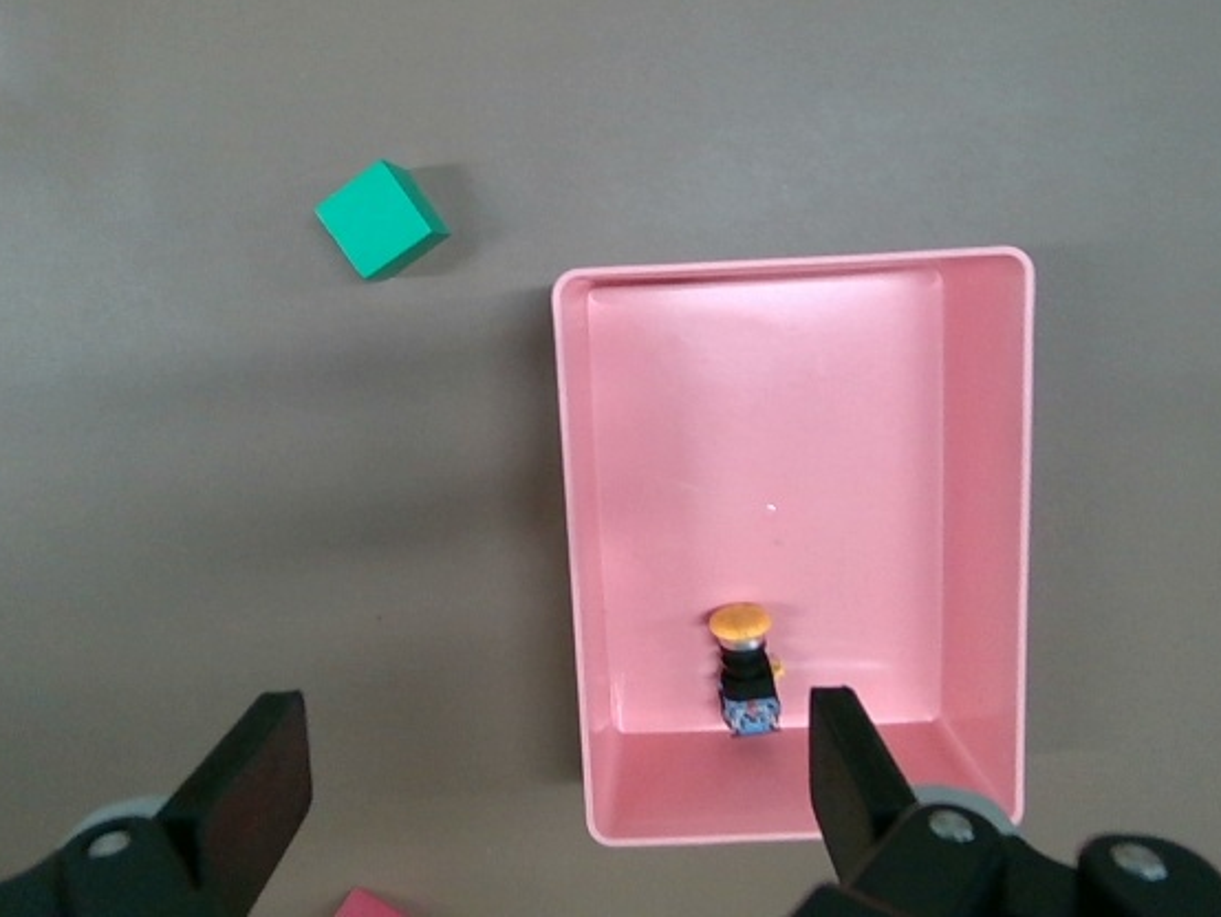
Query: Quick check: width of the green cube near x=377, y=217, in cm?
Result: 5.5 centimeters.
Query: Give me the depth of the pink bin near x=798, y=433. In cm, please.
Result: 53.7 centimeters.
